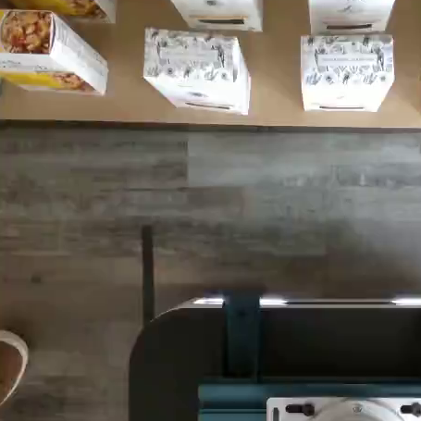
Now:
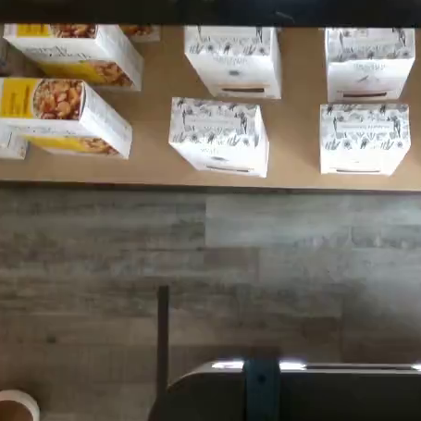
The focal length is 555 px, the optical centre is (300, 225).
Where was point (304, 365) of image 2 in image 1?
[285, 300]
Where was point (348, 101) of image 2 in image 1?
[332, 33]
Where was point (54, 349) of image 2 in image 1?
[39, 289]
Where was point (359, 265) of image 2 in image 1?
[343, 204]
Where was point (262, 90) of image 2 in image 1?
[241, 21]
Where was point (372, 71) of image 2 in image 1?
[355, 0]
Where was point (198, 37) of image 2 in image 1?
out of view
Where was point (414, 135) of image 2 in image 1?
[398, 68]
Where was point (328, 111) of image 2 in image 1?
[309, 43]
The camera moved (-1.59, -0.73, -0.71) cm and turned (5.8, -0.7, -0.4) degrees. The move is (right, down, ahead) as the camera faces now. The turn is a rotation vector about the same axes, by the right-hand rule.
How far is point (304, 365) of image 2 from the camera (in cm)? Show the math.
In image 1: (285, 300)
Lens distortion: small
With the camera's turn undone = (285, 300) rotated by (-5.8, 0.7, 0.4) degrees = (291, 358)
Shift in x = 291 - 304 = -13 px
Pixels from centre = 291 - 300 = -9 px
Depth = (focal length * move right - pixels from centre * move ahead) / shift = (555 * (-1.59) - (-9) * (-0.71)) / (-13) = (-882.45 - 6.39) / (-13) = -888.84 / (-13) = 68.4 cm
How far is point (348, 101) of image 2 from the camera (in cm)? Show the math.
In image 1: (332, 33)
Lens distortion: small
With the camera's turn undone = (332, 33) rotated by (-5.8, 0.7, 0.4) degrees = (339, 94)
Shift in x = 339 - 348 = -9 px, too small to triangulate
Depth ~ 94.6 cm
